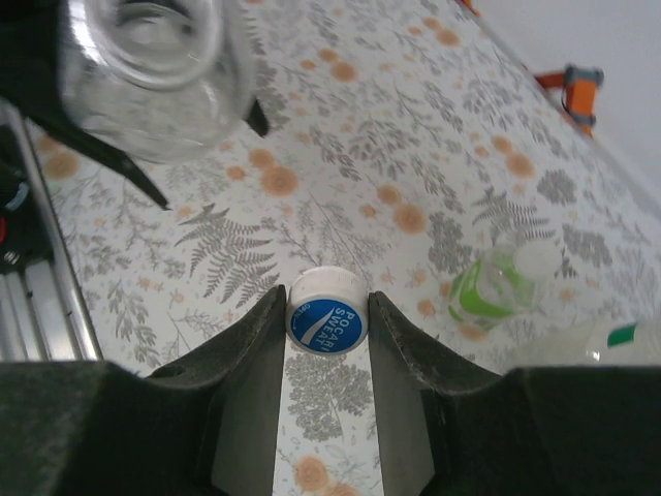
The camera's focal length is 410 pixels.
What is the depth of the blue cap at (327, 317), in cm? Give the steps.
Physical span ≈ 3.1 cm
Edge pixels: (327, 266), (327, 354)
Span in pixels = 354 − 266 = 88 px
Depth = focal length × physical span ÷ span in pixels = 410 × 3.1 ÷ 88 = 14.4 cm
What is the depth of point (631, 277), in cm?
51.7
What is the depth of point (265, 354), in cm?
9.9
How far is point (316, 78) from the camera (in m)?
0.604
